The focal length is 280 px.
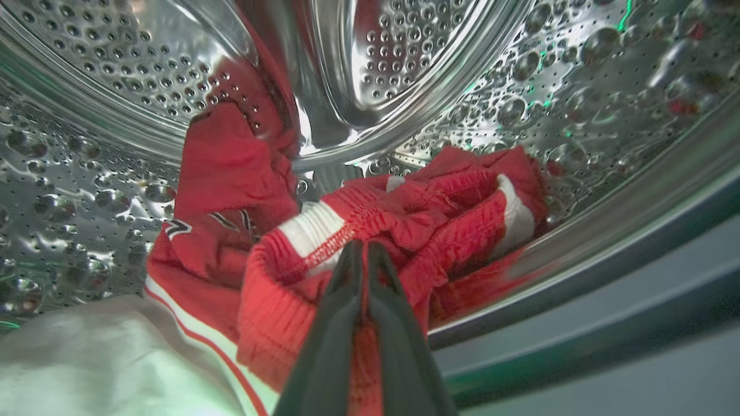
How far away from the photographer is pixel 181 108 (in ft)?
0.941

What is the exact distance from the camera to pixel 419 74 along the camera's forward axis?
0.954ft

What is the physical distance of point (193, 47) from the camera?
10.06 inches

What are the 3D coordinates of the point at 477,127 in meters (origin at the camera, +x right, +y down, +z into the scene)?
(0.102, -0.090, 0.263)

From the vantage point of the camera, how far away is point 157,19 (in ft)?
0.764

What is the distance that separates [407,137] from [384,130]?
0.028 m

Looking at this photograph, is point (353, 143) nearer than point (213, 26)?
No

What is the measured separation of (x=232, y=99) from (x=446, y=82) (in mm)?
224

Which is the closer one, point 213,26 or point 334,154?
point 213,26

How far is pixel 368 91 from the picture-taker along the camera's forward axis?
304 mm

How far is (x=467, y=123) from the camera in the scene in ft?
0.890

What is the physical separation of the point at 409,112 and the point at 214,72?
0.205 metres

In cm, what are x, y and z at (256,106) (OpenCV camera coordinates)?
(-12.2, -12.8, 30.5)

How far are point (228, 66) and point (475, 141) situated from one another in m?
0.252

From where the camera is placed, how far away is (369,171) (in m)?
0.321

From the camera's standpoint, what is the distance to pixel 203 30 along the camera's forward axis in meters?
0.246
